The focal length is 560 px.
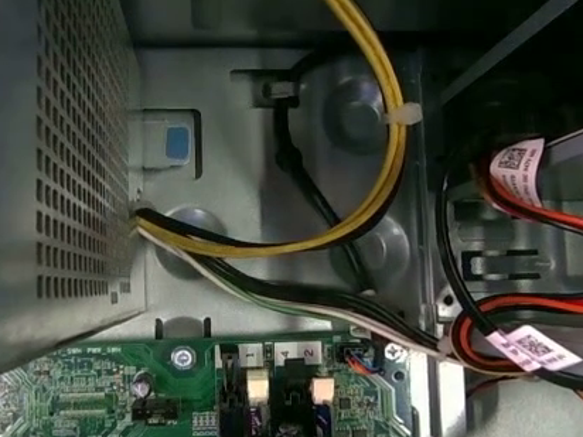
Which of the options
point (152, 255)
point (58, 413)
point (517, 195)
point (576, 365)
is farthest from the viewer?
point (152, 255)

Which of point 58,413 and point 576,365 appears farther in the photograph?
point 58,413

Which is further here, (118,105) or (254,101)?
(254,101)

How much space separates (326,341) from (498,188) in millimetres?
77

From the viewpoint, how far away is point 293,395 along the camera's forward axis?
0.604 feet

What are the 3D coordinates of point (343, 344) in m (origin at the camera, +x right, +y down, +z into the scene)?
(0.017, 0.043, 0.194)

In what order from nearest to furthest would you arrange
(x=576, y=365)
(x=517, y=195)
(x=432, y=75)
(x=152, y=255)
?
(x=576, y=365), (x=517, y=195), (x=152, y=255), (x=432, y=75)

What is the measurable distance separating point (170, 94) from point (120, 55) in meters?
0.054

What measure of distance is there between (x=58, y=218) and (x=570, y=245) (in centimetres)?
19.6

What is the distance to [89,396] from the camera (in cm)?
18.1

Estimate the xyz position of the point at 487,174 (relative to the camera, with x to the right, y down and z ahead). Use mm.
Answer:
(55, -12, 164)

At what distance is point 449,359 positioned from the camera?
0.618 feet

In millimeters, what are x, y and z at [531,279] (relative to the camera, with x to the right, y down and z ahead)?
(88, 23, 214)

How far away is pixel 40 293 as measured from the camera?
0.225 feet

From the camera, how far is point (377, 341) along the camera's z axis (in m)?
0.196

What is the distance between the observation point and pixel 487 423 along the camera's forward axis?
0.711 feet

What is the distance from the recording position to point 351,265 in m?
0.210

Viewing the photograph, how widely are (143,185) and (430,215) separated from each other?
0.348 ft

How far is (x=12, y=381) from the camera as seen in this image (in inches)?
6.99

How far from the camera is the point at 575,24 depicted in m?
0.144

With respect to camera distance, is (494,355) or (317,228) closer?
(494,355)

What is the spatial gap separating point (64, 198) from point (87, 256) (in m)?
0.019

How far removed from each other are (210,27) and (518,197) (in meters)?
0.116
